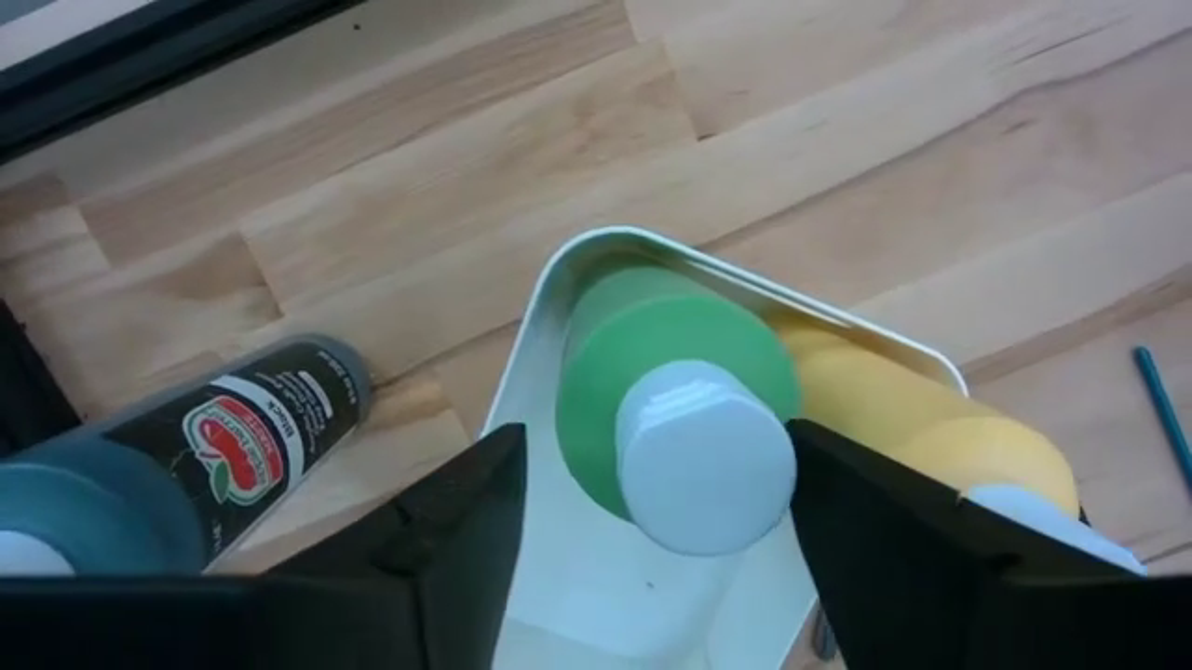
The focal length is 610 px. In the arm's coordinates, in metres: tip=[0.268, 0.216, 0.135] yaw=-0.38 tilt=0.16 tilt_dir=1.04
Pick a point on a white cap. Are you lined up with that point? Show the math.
White cap: at (673, 419)
Spot straight below the gripper: (657, 446)
Gap right in the picture ~ 0.001 m
Gap up in the picture ~ 0.011 m
Picture right, in the arm's axes = (cos(yaw), sin(yaw)) = (cos(-0.38), sin(-0.38)) = (0.929, -0.371)
Picture up, in the arm's axes = (-sin(yaw), cos(yaw)) = (0.371, 0.929)
Move = gap right * picture right + gap up * picture up = 0.001 * (0.929, -0.371) + 0.011 * (0.371, 0.929) = (0.005, 0.010) m
Goal = tip + move = (0.268, 0.216) + (0.005, 0.010) = (0.273, 0.226) m
Distance to move = sqrt(0.005**2 + 0.010**2) = 0.011 m
Lined up (within 0.02 m)? 0.011 < 0.02, so yes
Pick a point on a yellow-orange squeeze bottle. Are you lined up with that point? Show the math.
Yellow-orange squeeze bottle: at (934, 438)
Spot straight below the gripper: (657, 446)
Gap right in the picture ~ 0.060 m
Gap up in the picture ~ -0.004 m
Picture right, in the arm's axes = (cos(yaw), sin(yaw)) = (cos(-0.38), sin(-0.38)) = (0.929, -0.371)
Picture up, in the arm's axes = (-sin(yaw), cos(yaw)) = (0.371, 0.929)
Move = gap right * picture right + gap up * picture up = 0.060 * (0.929, -0.371) + (-0.004) * (0.371, 0.929) = (0.054, -0.026) m
Goal = tip + move = (0.268, 0.216) + (0.054, -0.026) = (0.322, 0.190) m
Distance to move = sqrt(0.054**2 + (-0.026)**2) = 0.060 m
Lined up (within 0.02 m)? 0.060 >= 0.02, so no
